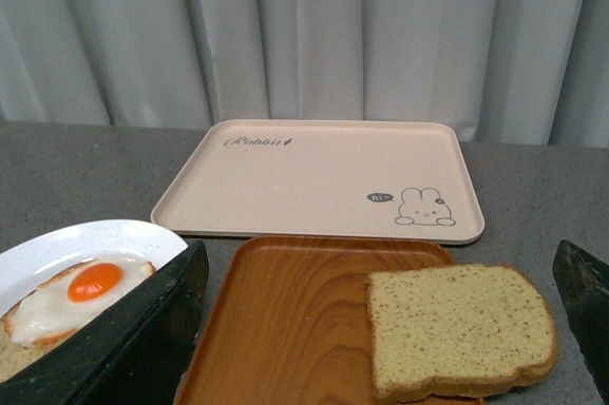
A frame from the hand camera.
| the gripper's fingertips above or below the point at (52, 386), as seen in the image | Above. |
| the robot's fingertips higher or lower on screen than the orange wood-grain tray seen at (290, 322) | Higher. |
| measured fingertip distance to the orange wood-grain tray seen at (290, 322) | 30 cm. |
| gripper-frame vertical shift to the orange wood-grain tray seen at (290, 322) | Down: 24 cm. |
